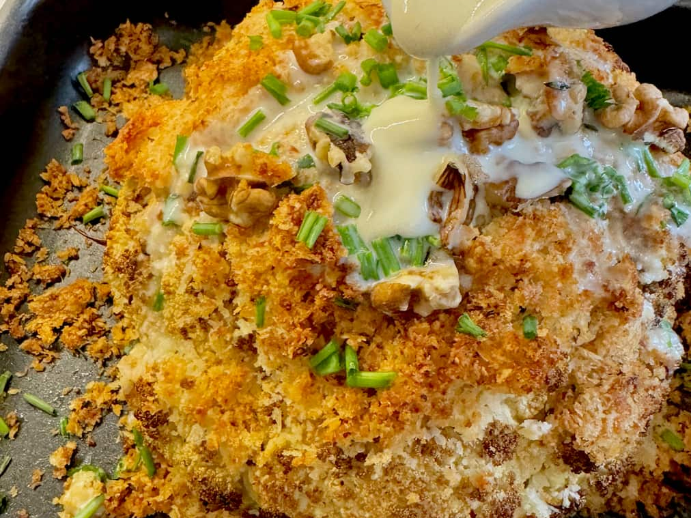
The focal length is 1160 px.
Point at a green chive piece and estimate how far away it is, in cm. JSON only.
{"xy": [371, 379], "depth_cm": 31.7}
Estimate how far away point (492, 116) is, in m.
0.326
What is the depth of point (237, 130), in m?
0.349
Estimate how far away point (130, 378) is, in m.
0.362
